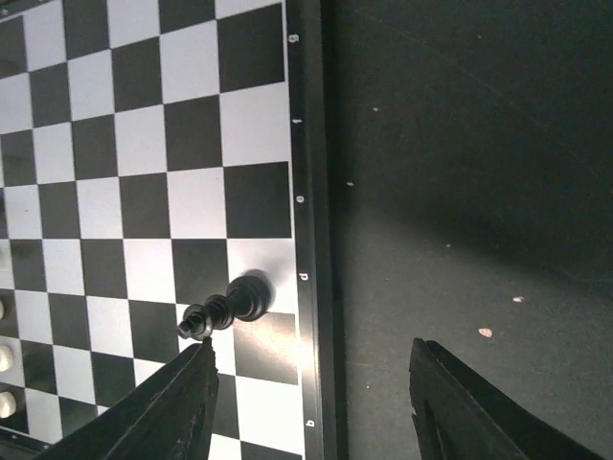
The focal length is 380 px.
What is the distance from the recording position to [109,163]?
0.189 metres

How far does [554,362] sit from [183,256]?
15.8 cm

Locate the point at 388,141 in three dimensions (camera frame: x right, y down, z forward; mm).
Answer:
(35, -36, 152)

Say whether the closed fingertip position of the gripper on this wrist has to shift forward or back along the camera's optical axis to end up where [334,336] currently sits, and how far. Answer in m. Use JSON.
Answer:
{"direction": "forward", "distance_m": 0.067}

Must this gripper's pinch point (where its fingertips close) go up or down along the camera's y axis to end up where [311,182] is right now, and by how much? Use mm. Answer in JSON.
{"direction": "up", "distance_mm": 52}

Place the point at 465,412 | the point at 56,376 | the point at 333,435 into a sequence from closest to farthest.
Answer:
the point at 465,412
the point at 333,435
the point at 56,376

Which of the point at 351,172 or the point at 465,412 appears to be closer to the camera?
the point at 465,412

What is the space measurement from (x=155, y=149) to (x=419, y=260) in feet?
0.425

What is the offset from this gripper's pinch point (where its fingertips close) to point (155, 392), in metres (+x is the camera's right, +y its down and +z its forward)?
(-0.030, -0.004, -0.027)

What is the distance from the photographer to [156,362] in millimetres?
189

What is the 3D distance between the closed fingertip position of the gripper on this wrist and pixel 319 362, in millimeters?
62

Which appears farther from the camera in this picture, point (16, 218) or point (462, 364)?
point (16, 218)

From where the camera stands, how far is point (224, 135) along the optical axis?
162 mm

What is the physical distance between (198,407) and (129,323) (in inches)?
4.96

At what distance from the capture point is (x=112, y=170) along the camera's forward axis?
18.9 cm

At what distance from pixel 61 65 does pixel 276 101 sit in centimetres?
13.1

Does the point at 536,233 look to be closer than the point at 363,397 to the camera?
Yes

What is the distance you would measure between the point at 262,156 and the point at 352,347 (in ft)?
0.299

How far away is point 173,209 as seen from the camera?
0.176m

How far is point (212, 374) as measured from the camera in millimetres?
98

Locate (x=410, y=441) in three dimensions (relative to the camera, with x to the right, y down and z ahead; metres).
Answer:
(0.046, 0.090, 0.159)

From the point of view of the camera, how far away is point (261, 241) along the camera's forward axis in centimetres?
15.9

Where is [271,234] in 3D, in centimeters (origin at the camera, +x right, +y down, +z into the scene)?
(-1.3, 0.1, 15.7)

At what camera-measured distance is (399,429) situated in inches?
6.30

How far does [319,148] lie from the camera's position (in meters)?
0.147

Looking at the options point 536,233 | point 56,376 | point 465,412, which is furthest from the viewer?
point 56,376

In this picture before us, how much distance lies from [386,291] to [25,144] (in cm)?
21.7
